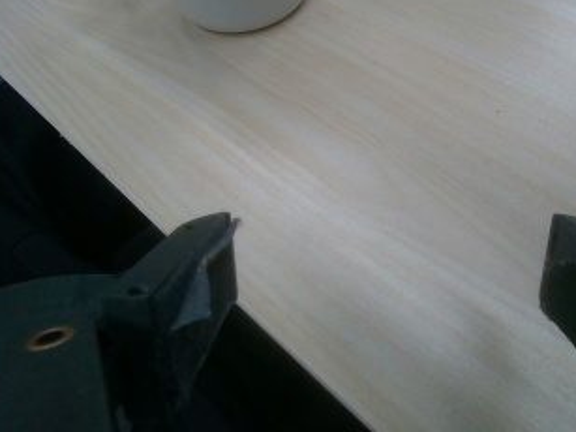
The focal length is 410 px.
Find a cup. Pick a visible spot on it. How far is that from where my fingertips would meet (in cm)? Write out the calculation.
Where the fingertips would meet: at (382, 230), depth ≈ 11.2 cm
Cup: at (229, 6), depth ≈ 19.0 cm
Ahead = object depth − fingertip depth = 19.0 − 11.2 = 7.8 cm
Right of the fingertips ≈ -6.5 cm
Down from the fingertips ≈ -10.0 cm
Distance = √(ahead² + right² + down²) = √(7.8² + (-6.5)² + (-10.0)²) = 14.3 cm
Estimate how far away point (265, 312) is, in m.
0.132
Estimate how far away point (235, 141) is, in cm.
16.9
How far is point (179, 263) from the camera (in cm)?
7.3
